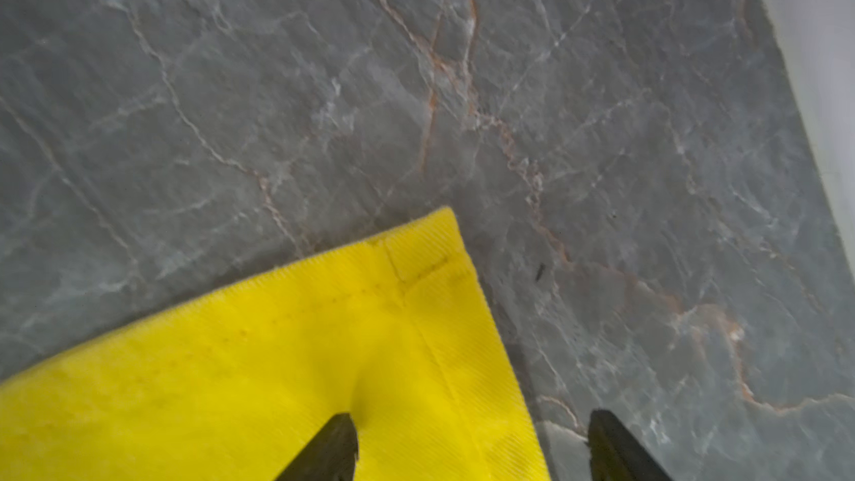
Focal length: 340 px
Q: side-to-side offset of the fabric at <128, 446> from fingertips
(Unit: cm) A rough figure will do. Return JSON. Use signs: + is right.
A: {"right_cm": -9}
Q: Work out how far the fabric at <128, 446> is from the camera's viewpoint. (Unit: cm) A rough figure will do. Return JSON.
A: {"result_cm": 9}
